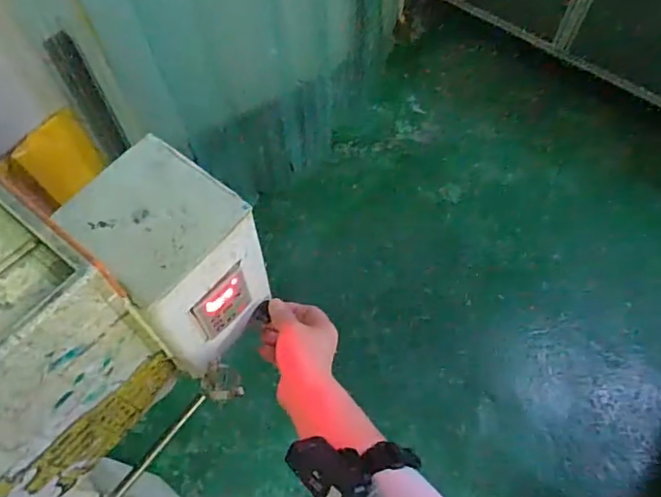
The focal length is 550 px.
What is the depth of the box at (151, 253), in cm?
54.0
